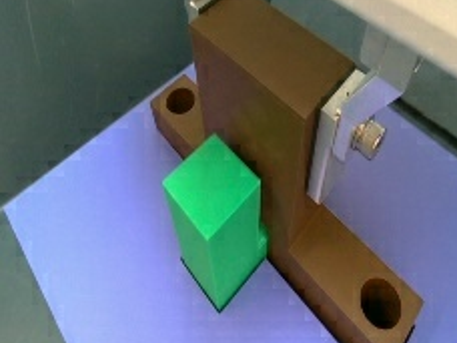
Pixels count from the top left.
- I'm about to grab the green block. How wide is it?
[A] 4cm
[B] 6cm
[C] 11cm
[D] 2cm
- B
